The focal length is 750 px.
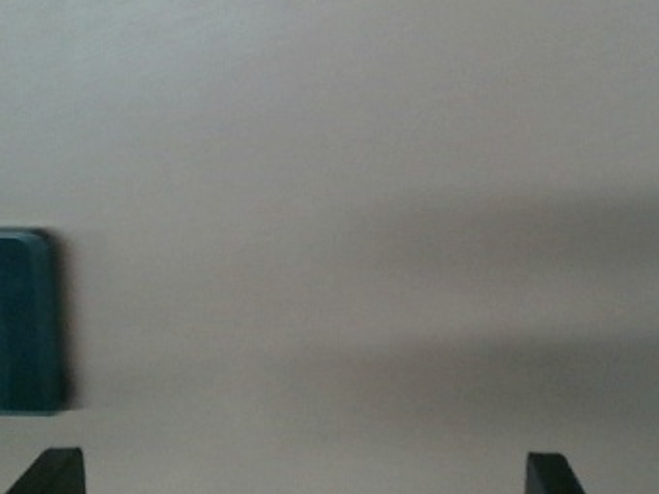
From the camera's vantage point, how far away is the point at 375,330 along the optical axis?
0.335m

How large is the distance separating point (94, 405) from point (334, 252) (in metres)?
0.134

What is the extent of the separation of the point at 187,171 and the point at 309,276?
2.76 inches

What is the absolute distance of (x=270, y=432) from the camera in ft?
1.146

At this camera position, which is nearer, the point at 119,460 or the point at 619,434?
the point at 619,434

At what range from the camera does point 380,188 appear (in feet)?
1.055

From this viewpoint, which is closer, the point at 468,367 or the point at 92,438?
the point at 468,367

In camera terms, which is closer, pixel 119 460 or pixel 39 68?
pixel 39 68

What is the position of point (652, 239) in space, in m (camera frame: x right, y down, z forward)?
(0.138, -0.003, 0.315)

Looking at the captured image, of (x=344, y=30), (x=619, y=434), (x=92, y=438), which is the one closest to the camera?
(x=344, y=30)

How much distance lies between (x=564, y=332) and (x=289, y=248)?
126 mm

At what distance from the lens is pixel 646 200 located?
1.023 ft

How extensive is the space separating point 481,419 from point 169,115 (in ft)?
0.631

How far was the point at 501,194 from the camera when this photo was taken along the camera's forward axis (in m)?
0.317

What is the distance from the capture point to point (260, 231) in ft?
1.084

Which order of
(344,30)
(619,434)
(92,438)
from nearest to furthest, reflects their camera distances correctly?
1. (344,30)
2. (619,434)
3. (92,438)

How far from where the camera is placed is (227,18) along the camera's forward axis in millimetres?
313

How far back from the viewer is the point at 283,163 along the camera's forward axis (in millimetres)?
323

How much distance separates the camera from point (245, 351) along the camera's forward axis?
34.2 cm

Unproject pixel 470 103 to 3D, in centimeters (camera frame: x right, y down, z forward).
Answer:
(5.9, -6.0, 31.1)

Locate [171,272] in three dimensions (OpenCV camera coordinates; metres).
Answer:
(-0.070, 0.011, 0.338)

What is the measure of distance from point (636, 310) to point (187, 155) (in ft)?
0.677

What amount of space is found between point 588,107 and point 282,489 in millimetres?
219
